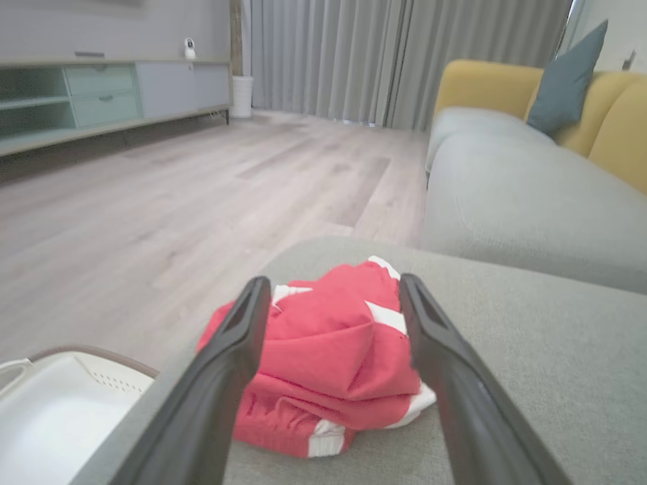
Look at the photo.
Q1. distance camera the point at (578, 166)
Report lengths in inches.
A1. Somewhere near 40.3 in.

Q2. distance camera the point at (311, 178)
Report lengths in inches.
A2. Somewhere near 72.1 in.

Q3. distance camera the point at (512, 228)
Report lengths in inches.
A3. Somewhere near 23.0 in.

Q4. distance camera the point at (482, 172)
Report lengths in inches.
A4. Somewhere near 33.6 in.

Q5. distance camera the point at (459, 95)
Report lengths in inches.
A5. Somewhere near 101.1 in.

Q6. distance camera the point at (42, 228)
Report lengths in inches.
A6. Somewhere near 46.3 in.

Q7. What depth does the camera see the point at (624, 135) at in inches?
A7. Roughly 44.3 in from the viewpoint.

